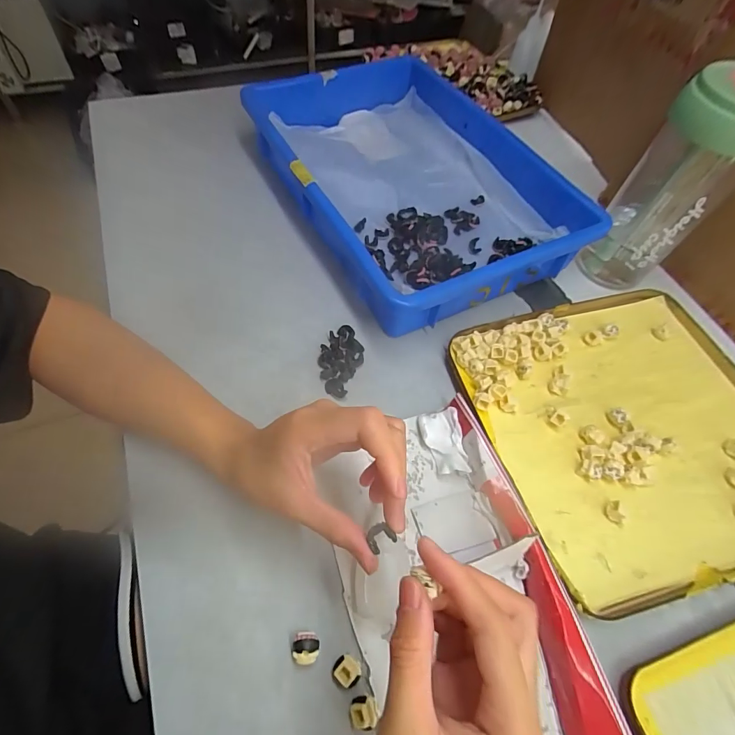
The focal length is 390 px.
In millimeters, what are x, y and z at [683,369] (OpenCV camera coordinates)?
(285, 4, 375)

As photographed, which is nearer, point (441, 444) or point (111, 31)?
point (441, 444)

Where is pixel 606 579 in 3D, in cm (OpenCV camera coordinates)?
(16.5, 14.9, 27.3)

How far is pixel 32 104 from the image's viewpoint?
1.673 m

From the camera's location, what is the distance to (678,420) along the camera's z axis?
0.348 meters

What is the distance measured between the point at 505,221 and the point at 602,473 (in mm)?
288

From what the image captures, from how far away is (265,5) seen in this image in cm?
197.2

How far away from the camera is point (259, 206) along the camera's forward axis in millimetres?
456

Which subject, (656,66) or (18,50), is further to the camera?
(18,50)

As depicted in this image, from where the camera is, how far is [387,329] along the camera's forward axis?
0.367m

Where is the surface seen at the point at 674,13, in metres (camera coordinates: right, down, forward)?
(0.290, -0.334, 0.418)

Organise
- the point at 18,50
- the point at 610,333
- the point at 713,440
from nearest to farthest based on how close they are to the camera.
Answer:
the point at 713,440 < the point at 610,333 < the point at 18,50

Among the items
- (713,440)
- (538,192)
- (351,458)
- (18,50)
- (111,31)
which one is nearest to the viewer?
(351,458)

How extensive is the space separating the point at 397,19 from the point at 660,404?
2448 mm

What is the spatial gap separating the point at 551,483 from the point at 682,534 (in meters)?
0.097

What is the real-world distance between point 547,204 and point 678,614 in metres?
0.381

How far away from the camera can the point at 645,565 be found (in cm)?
28.1

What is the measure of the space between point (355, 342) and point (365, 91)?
37.1 cm

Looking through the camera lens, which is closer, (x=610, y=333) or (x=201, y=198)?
(x=610, y=333)

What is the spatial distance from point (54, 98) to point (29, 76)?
149mm

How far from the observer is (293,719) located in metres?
0.214

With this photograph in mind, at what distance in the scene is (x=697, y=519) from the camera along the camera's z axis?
1.000ft

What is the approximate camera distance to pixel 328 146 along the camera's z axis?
491mm
